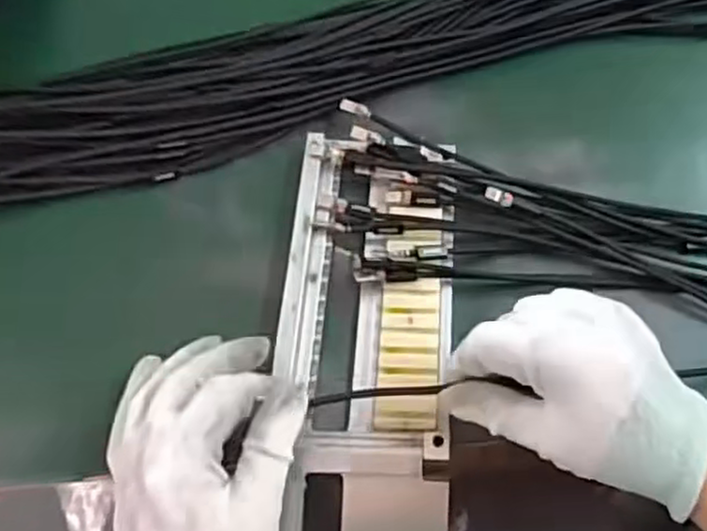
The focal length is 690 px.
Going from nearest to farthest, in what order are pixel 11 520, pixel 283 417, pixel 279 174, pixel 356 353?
1. pixel 283 417
2. pixel 356 353
3. pixel 279 174
4. pixel 11 520

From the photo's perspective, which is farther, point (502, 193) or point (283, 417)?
point (502, 193)

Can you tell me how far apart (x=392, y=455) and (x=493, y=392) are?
7.5 cm

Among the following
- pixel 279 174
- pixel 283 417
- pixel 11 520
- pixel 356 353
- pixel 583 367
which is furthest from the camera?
pixel 11 520

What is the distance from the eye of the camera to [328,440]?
0.397 metres

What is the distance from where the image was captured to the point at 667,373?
1.045ft

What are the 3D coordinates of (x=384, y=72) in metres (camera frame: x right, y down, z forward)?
(0.023, -0.138, 0.485)

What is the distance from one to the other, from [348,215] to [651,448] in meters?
0.228

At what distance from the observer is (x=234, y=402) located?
0.354 meters

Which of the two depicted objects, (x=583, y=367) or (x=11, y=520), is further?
(x=11, y=520)

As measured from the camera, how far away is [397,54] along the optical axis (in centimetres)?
48.6

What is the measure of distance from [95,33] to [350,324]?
449 millimetres

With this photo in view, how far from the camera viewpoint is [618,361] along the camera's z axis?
308mm

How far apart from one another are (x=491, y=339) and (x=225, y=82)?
262mm

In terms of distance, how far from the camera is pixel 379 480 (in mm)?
384

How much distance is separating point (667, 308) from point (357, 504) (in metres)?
0.213

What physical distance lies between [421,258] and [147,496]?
191mm

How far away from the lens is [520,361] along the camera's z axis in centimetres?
31.8

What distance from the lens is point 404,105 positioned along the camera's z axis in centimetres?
48.5

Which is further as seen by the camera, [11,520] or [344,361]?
[11,520]

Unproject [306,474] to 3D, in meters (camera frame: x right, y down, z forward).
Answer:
(-0.022, 0.109, 0.388)

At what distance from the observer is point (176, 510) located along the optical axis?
0.327 meters

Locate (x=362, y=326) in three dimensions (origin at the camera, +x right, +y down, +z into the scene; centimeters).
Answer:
(0.7, 3.5, 42.4)
